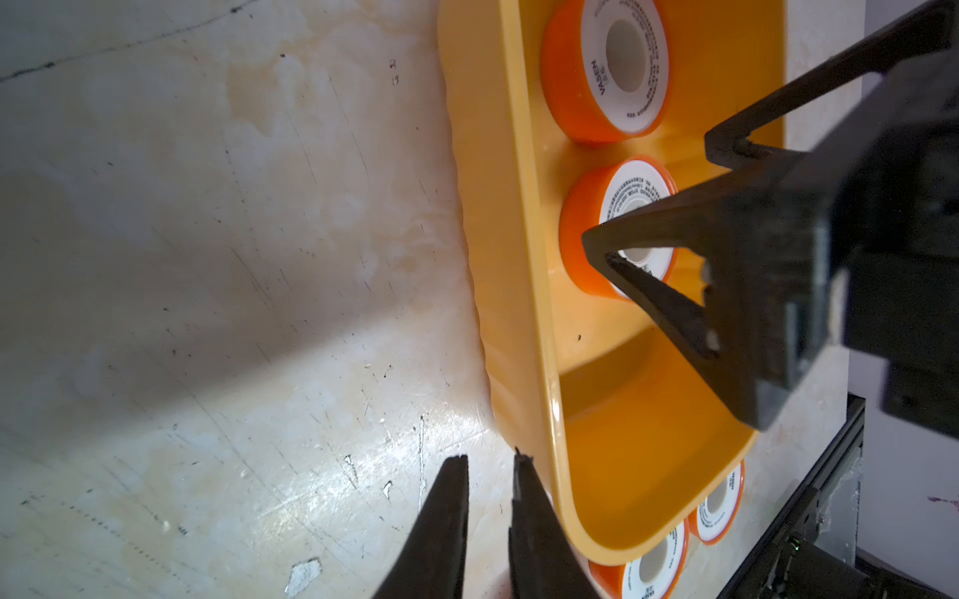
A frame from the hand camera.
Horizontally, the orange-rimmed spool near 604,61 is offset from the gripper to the right.
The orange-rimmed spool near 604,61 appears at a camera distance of 0.153m.
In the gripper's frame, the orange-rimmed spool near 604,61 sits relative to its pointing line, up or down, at 0.106m up.
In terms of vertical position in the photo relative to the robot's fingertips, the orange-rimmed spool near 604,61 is further up.
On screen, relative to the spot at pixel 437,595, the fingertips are higher.
